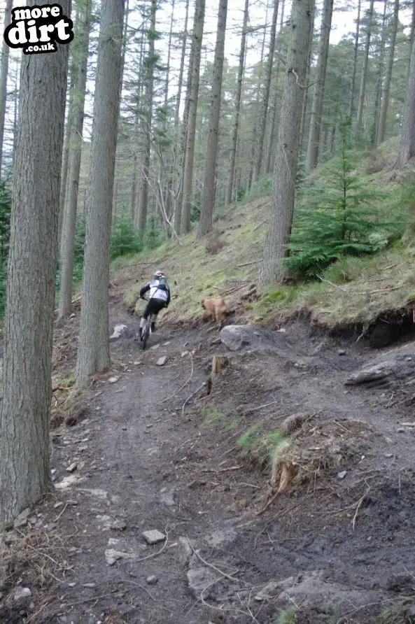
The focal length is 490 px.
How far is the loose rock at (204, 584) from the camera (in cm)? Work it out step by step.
Endpoints: (213, 571), (193, 594)
True size ≈ 23.9 cm
Size in the image = sqrt((213 - 193)^2 + (594 - 571)^2) = 30 px
Distance from the camera = focal length * true size / size in the image = 490 * 23.9 / 30 = 390.4 cm
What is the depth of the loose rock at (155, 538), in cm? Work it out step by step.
Endpoints: (142, 537), (165, 537)
True size ≈ 21.5 cm
Size in the image = 165 - 142 = 23 px
Distance from the camera = focal length * true size / size in the image = 490 * 21.5 / 23 = 458.0 cm
